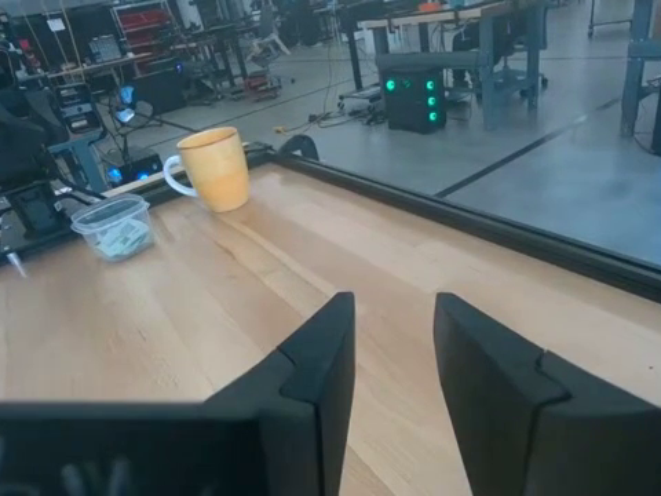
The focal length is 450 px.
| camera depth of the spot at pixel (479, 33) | 309.3 centimeters |
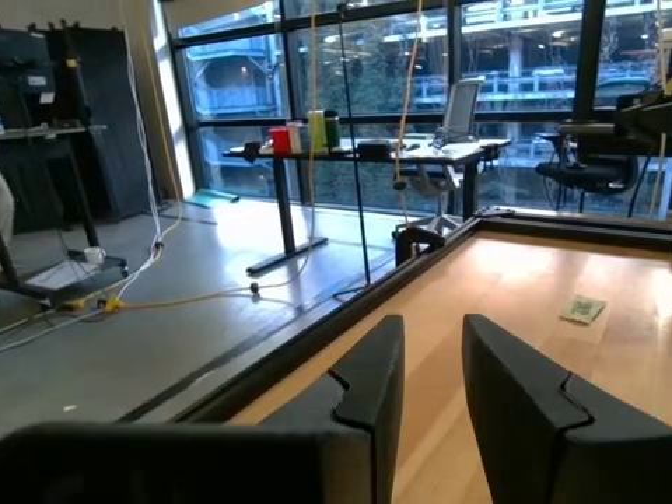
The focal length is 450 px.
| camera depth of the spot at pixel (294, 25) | 380.7 centimeters |
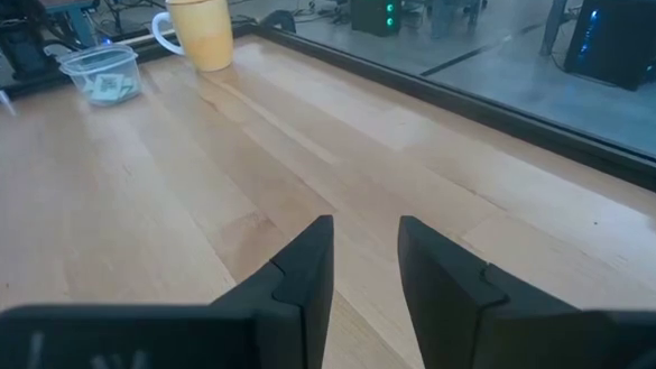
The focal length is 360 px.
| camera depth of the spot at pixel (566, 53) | 261.3 centimeters |
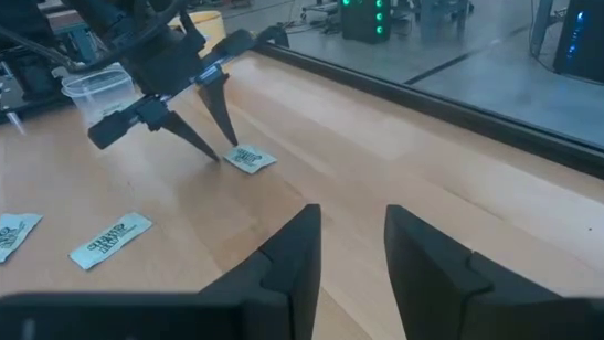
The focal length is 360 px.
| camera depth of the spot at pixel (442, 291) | 6.7 centimeters |
